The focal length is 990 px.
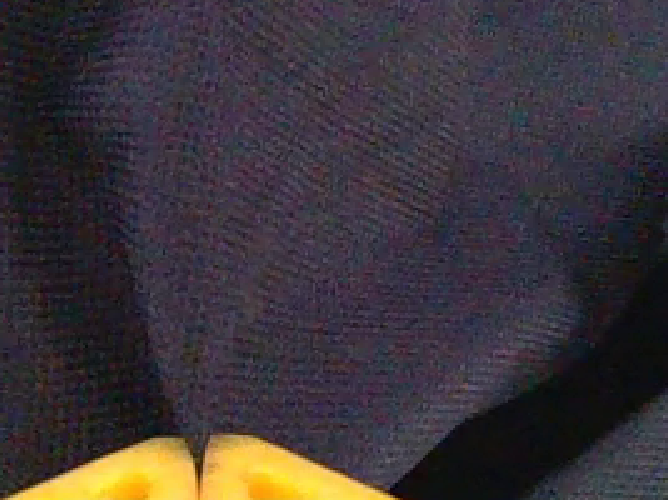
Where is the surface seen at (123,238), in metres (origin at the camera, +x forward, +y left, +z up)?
(0.108, 0.023, 0.001)

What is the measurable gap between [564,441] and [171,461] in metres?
0.112

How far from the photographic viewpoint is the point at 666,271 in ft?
0.648

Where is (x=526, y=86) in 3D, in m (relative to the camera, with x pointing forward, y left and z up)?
(0.172, -0.033, 0.028)

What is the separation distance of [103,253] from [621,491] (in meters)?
0.110

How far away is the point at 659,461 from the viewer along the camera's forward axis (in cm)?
18.5

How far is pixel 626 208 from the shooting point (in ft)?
0.626

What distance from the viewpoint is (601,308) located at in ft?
0.624

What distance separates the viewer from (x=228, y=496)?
0.080 meters

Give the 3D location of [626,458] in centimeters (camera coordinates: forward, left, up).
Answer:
(18.2, -4.9, -3.5)

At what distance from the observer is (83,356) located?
11.1 centimetres

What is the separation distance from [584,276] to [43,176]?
0.365ft

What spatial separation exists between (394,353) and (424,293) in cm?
1.1

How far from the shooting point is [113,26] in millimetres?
107

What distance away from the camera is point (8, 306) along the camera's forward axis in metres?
0.106

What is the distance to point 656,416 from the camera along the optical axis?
185 millimetres
